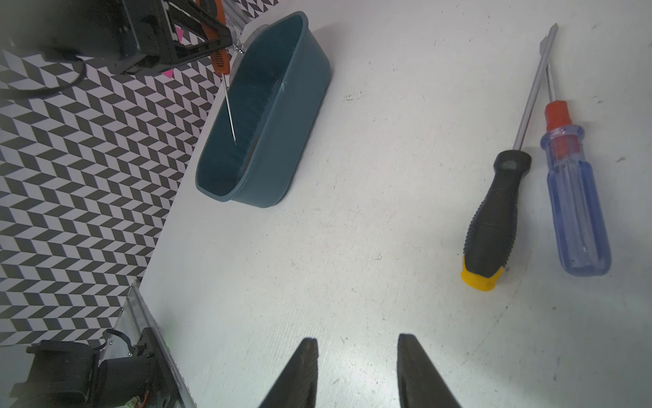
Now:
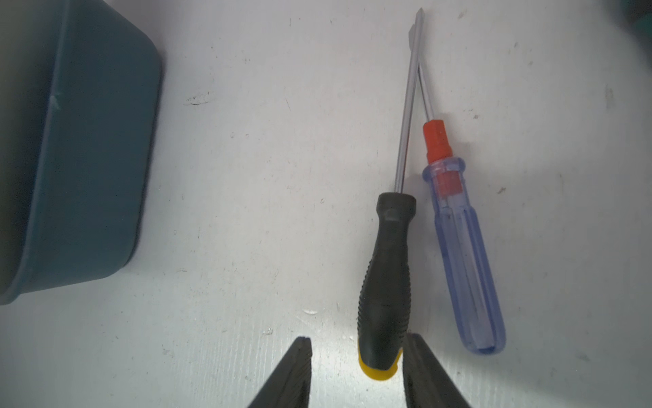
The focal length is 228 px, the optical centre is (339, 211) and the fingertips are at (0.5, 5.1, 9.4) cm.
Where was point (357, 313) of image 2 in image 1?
[465, 237]
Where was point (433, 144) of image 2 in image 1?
[553, 118]
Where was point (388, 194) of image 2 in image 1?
[507, 151]
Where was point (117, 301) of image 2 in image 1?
[265, 227]
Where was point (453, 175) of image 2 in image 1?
[571, 138]
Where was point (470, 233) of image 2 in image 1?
[584, 180]
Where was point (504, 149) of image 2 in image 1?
[628, 126]
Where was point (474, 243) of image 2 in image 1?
[587, 188]
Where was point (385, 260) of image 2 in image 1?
[499, 197]
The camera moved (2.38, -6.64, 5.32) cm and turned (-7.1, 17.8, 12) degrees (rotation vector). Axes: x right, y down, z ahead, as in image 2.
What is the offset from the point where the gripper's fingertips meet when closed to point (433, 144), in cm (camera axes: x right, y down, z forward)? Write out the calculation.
Same point in image 1: (553, 118)
Lens distortion: small
With the camera's turn undone = (553, 118) rotated by (7.1, -17.8, -12) degrees = (434, 74)
Disparity in y = 74 − 144 = -70 px
Pixels from centre = 74 − 211 = -137 px
Depth = (focal length × move down − pixels from centre × move ahead) / disparity = (228 × (-6.64) − (-137) × 5.32) / (-70) = (-1513.92 − (-728.84)) / (-70) = -785.08 / (-70) = 11.2 cm
Right of the camera ≈ 4.6 cm
Down from the camera ≈ -3.1 cm
Offset = (right, down, depth) − fingertips = (4.6, -3.1, 11.2) − (0.5, 5.1, 9.4) = (4.1, -8.2, 1.8) cm
Between the fingers? no
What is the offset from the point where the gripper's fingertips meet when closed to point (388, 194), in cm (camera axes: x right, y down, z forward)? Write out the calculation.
Same point in image 1: (507, 151)
Lens distortion: small
With the camera's turn undone = (507, 151) rotated by (7.1, -17.8, -12) degrees = (405, 107)
Disparity in y = 107 − 194 = -87 px
Pixels from centre = 107 − 211 = -104 px
Depth = (focal length × move down − pixels from centre × move ahead) / disparity = (228 × (-6.64) − (-104) × 5.32) / (-87) = (-1513.92 − (-553.28)) / (-87) = -960.64 / (-87) = 11.0 cm
Right of the camera = (x − centre x) × depth / focal length = (388 − 339) × 11.0 / 228 = 2.4 cm
Down from the camera = (y − centre y) × depth / focal length = (194 − 211) × 11.0 / 228 = -0.8 cm
Offset = (right, down, depth) − fingertips = (2.4, -0.8, 11.0) − (0.5, 5.1, 9.4) = (1.9, -5.9, 1.6) cm
Between the fingers? no
